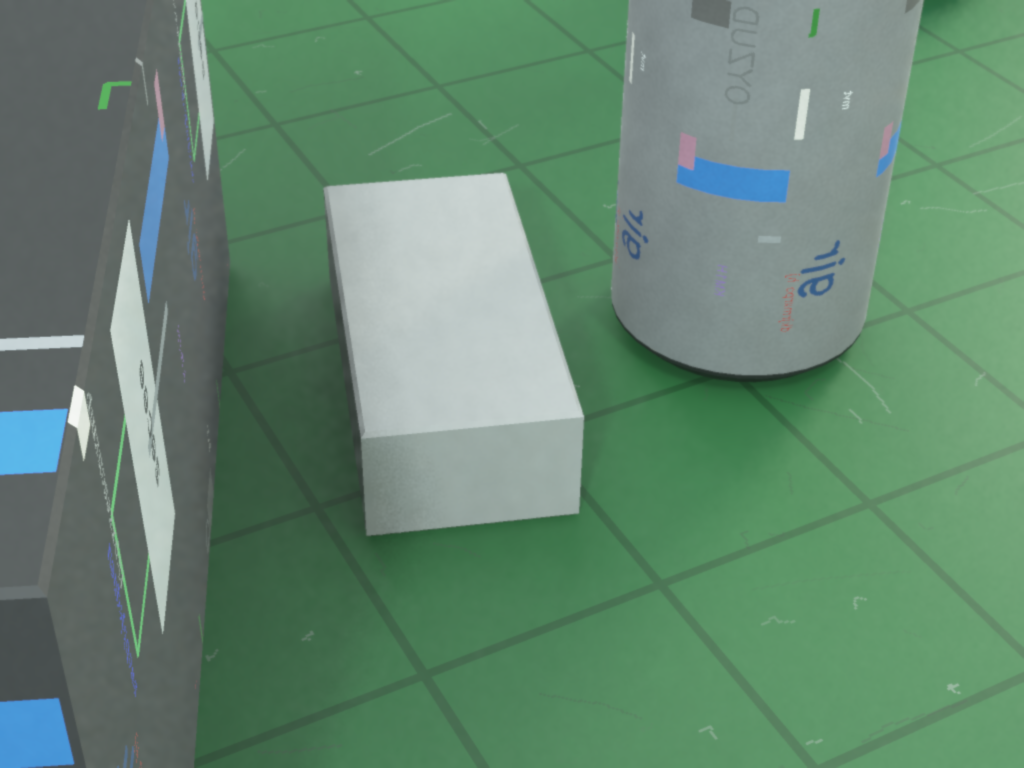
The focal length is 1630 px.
the box at (449, 357) camera depth (millimeters):
292
the spot at pixel (913, 581) z distance from camera (millimeters):
283
d(the box at (449, 357), the spot at pixel (913, 581)) (millimeters):
90
how much farther the spot at pixel (561, 404) is than the spot at pixel (99, 457) (millimeters):
104
